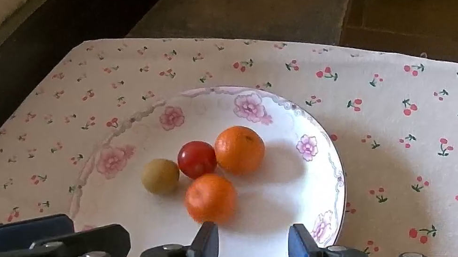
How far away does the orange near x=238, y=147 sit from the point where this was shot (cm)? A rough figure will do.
23
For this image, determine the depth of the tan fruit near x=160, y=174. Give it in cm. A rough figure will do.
24
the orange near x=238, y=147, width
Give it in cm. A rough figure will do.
3
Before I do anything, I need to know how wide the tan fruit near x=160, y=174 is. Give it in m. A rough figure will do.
0.03
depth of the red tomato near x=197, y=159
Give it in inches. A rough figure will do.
9
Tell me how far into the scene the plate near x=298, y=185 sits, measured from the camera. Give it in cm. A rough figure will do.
23
